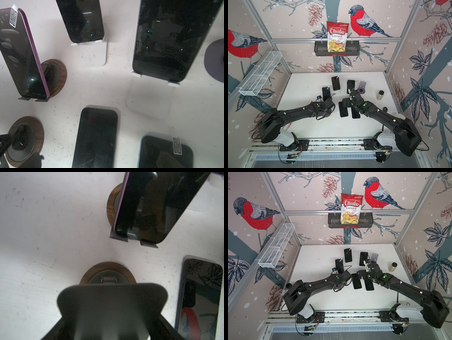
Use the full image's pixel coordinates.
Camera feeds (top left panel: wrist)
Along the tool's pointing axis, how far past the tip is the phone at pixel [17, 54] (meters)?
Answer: 0.148 m
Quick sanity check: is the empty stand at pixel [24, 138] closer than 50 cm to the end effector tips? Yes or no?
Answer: Yes
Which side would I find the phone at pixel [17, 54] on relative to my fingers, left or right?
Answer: Left
